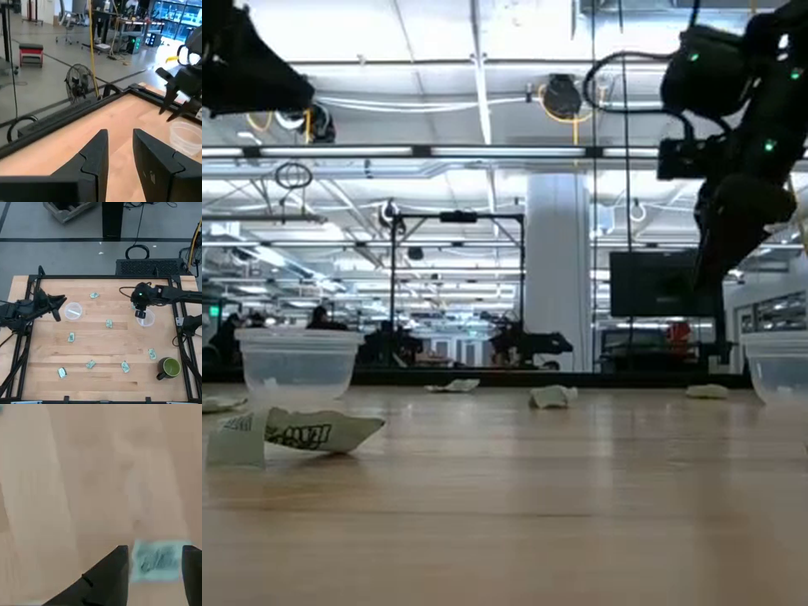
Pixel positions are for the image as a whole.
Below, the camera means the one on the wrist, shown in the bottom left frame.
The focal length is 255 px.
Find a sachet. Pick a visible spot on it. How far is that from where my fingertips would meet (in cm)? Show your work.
Where the fingertips would meet: at (155, 555), depth: about 10.9 cm
Sachet: at (157, 561), depth: about 20.6 cm
Ahead = object depth - fingertip depth = 20.6 - 10.9 = 9.7 cm
Right of the fingertips: about 1.1 cm
Down from the fingertips: about 2.2 cm
Total distance = sqrt(ahead^2 + right^2 + down^2) = sqrt(9.7^2 + 1.1^2 + 2.2^2) = 10.0 cm
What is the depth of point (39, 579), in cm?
18.8
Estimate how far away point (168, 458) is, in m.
0.22
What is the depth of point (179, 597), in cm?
20.7
